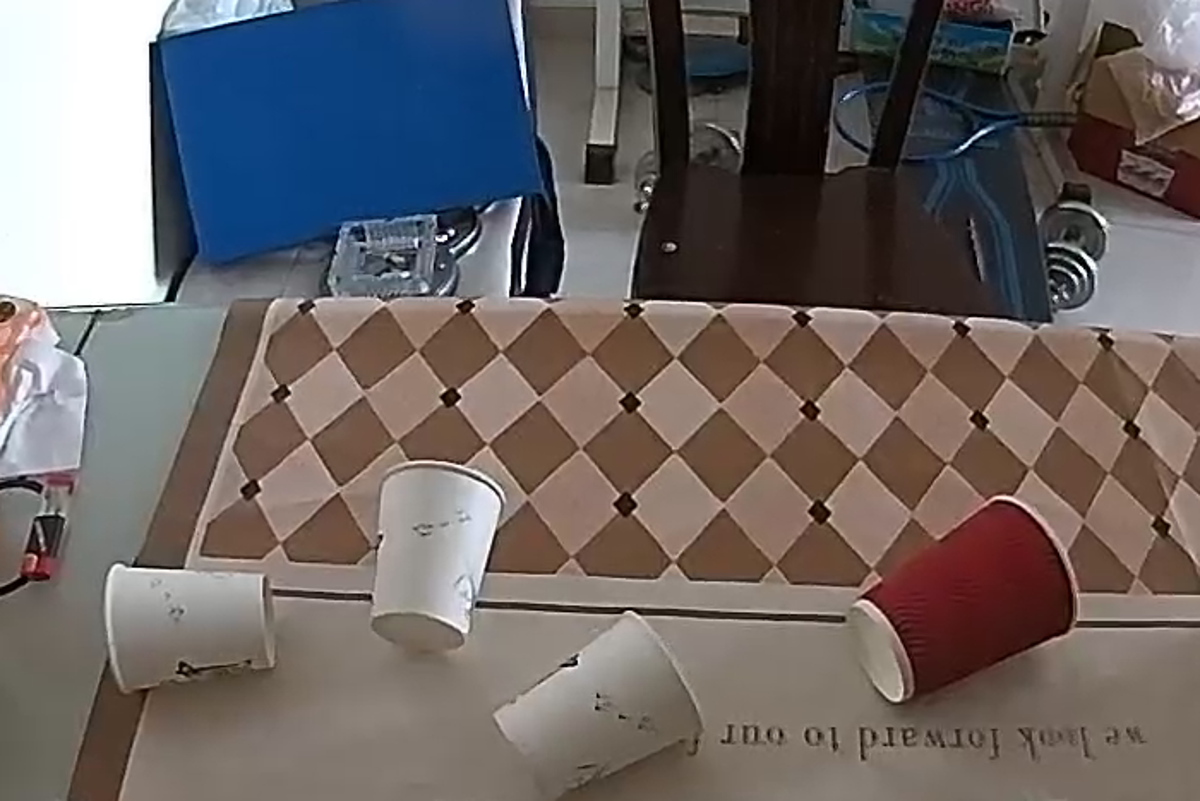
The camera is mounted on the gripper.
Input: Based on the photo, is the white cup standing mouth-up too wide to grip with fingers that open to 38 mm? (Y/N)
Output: Y.
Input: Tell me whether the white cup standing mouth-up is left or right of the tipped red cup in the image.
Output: Left.
